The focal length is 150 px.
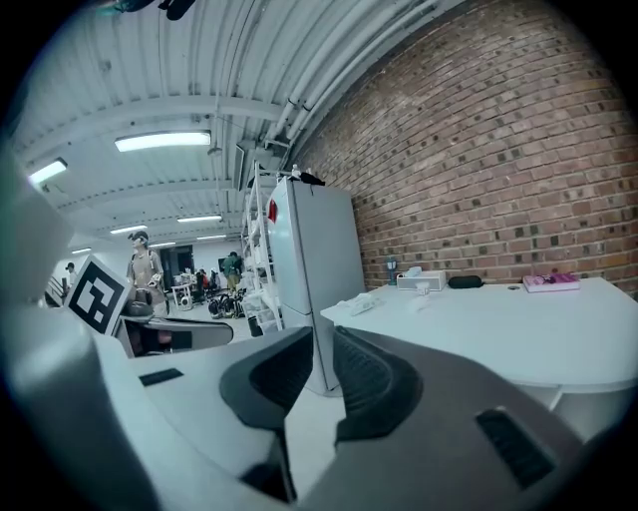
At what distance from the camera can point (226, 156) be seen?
1.970 m

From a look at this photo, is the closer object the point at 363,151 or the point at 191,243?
the point at 363,151

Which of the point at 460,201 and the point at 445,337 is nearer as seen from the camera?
the point at 445,337

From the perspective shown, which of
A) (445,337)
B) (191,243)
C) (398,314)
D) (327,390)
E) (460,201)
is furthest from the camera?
(191,243)

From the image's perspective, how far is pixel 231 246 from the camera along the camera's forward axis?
408.7cm

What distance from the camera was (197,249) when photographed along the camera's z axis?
3.646 meters

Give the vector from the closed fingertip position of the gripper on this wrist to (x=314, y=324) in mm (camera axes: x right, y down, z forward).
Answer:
(-48, 381, 770)

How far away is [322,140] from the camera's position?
1.424m

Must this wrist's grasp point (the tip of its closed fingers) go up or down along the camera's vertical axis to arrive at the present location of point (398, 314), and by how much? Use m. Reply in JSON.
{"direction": "down", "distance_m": 0.177}

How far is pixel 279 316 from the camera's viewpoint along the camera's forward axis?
1283 mm

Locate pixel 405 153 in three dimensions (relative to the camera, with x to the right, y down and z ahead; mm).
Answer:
(516, -639, 782)

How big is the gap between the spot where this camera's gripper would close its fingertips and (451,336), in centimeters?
42.7

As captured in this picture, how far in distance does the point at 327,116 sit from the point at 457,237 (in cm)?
167.8

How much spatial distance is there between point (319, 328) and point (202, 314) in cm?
368.5

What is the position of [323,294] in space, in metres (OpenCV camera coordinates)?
(0.000, 0.256, 0.928)

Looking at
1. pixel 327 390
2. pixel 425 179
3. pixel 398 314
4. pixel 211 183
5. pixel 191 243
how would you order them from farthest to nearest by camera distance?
pixel 191 243 → pixel 211 183 → pixel 327 390 → pixel 425 179 → pixel 398 314

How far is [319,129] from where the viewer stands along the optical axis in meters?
1.437

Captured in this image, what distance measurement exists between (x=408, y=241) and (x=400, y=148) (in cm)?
61.1

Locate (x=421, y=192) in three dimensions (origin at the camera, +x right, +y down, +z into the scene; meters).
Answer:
(0.573, -0.365, 0.761)

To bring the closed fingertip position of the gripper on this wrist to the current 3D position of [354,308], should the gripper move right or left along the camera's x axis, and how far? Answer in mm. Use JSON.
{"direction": "right", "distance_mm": 135}

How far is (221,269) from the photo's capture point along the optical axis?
12.864 ft

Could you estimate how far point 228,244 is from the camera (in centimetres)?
405.4

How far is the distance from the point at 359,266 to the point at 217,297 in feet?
11.539

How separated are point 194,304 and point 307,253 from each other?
16.685 feet

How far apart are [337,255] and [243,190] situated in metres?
2.787

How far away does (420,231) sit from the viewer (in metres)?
0.808

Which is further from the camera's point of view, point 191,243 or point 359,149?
point 191,243
